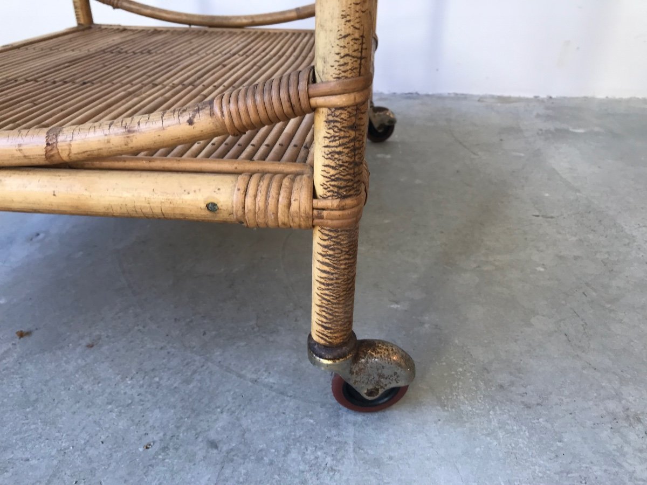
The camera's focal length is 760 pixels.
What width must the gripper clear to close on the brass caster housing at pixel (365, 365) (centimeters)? It's about 3.3 cm across.
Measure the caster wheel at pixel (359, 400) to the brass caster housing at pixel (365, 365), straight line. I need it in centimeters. They're about 3.2 cm apart.
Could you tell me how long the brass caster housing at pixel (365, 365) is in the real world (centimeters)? Around 6.6 cm long.
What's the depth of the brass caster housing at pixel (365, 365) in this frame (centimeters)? Depth: 45.5 cm.
